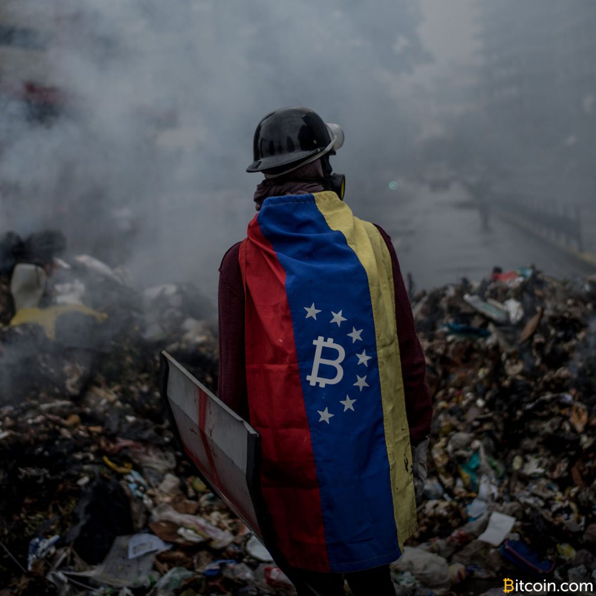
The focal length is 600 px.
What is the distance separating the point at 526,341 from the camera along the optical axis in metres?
4.50

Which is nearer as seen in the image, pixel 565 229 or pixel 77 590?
pixel 77 590

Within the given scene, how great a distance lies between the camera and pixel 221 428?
4.80ft

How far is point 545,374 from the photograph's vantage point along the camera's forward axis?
13.3 ft

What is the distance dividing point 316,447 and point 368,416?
148 mm

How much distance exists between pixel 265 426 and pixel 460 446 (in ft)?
8.23

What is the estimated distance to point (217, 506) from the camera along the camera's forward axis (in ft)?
11.2

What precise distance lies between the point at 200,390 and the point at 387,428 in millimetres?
495

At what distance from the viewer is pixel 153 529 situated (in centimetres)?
306

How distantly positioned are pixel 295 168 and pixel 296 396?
1.99 feet

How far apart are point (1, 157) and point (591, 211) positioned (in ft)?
68.0

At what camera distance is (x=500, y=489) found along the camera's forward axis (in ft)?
10.8

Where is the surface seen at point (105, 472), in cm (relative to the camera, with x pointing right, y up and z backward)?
(-109, -99, -337)

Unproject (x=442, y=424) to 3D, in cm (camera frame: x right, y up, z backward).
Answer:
(97, -85, -400)

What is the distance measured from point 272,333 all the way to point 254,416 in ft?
0.76

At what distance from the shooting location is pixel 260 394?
4.93ft

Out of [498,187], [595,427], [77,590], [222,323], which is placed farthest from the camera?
[498,187]

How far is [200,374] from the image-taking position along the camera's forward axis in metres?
4.85

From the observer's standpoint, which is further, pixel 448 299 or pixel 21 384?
pixel 448 299

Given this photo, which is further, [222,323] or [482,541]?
[482,541]

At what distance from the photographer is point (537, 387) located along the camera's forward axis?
155 inches

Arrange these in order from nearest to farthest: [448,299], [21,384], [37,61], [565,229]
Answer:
[21,384] → [448,299] → [37,61] → [565,229]

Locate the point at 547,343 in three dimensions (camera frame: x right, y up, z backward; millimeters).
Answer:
(1841, -336, -4402)
